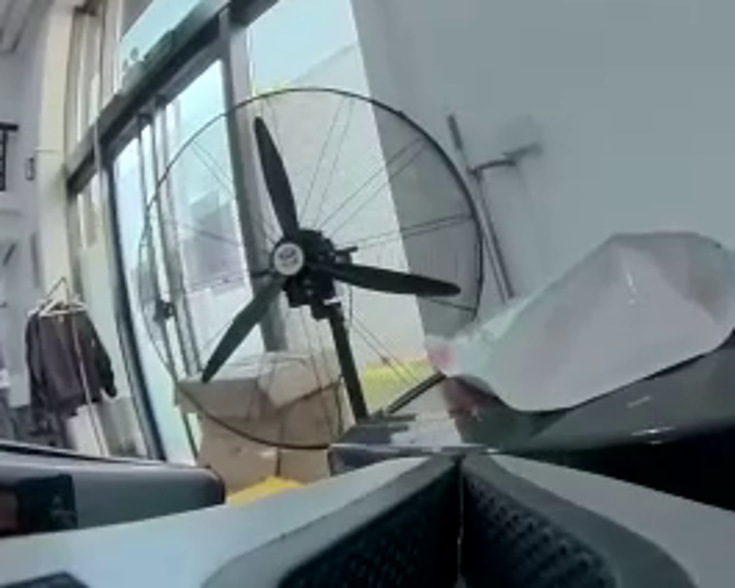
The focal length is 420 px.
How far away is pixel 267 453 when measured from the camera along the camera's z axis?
1208mm

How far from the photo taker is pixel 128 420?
9.636 feet

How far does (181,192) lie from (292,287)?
1.649 metres

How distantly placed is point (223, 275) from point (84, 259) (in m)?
1.968

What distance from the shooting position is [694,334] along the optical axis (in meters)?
0.205

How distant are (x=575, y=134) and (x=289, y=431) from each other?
105.2 cm

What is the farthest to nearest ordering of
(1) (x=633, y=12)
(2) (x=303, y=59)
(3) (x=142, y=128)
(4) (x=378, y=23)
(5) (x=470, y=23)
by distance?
1. (3) (x=142, y=128)
2. (2) (x=303, y=59)
3. (4) (x=378, y=23)
4. (5) (x=470, y=23)
5. (1) (x=633, y=12)

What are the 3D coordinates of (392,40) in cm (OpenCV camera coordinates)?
(4.1, -67.2, 100.8)

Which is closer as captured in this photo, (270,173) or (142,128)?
(270,173)

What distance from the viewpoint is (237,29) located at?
1813mm

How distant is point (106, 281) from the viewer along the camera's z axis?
9.512 feet

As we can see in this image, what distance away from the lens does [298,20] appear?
1.651 metres

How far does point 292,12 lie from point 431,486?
2067 millimetres

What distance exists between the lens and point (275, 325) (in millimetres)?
1770

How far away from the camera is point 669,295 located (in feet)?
0.699

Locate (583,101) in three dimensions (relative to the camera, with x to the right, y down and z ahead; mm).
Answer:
(443, -409, 746)

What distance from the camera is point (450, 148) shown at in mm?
937

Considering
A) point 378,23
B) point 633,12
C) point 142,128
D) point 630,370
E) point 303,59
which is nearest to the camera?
point 630,370

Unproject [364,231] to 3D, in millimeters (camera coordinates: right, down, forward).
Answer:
(-9, -140, 952)

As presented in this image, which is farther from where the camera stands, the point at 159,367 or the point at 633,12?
the point at 159,367

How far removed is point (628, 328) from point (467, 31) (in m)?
0.943

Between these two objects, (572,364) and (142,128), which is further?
(142,128)

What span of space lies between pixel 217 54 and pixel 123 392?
231.2cm
